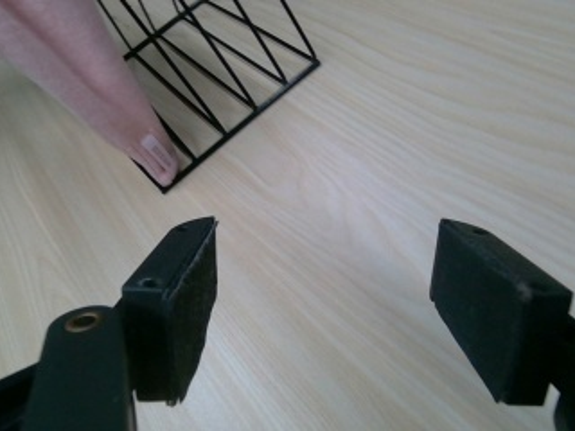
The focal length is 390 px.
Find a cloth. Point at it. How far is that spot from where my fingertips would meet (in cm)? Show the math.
Where the fingertips would meet: at (317, 238), depth: about 11.2 cm
Cloth: at (78, 81), depth: about 22.2 cm
Ahead = object depth - fingertip depth = 22.2 - 11.2 = 11.0 cm
Right of the fingertips: about -12.8 cm
Down from the fingertips: about -8.3 cm
Straight-line distance = sqrt(ahead^2 + right^2 + down^2) = sqrt(11.0^2 + (-12.8)^2 + (-8.3)^2) = 18.8 cm
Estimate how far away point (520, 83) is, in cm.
25.2
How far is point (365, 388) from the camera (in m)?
0.19
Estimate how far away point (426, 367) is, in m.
0.19
